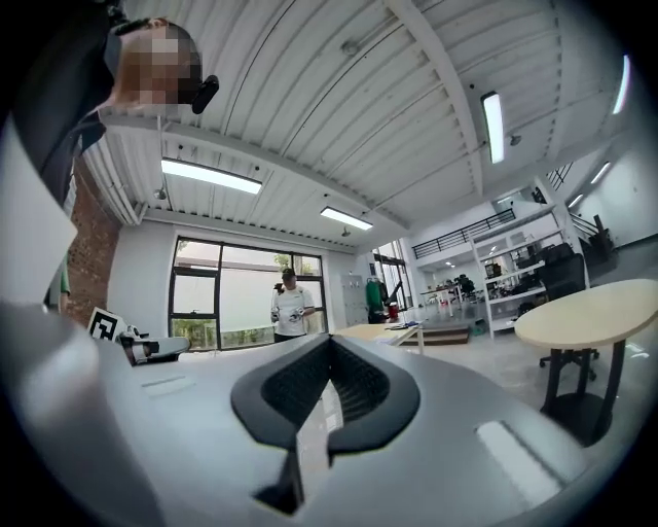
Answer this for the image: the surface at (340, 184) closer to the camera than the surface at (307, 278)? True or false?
true
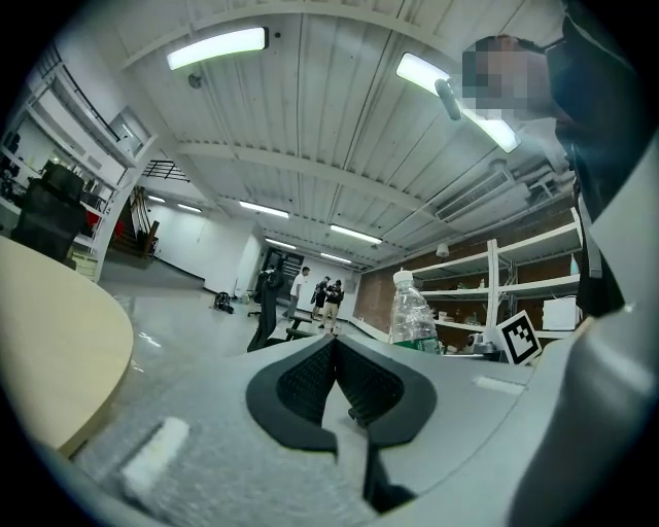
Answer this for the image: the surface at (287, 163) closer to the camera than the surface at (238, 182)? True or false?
true
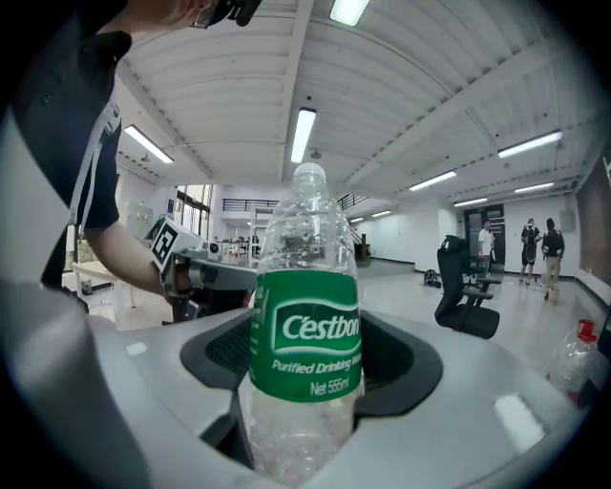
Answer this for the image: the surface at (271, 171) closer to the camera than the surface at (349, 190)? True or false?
true
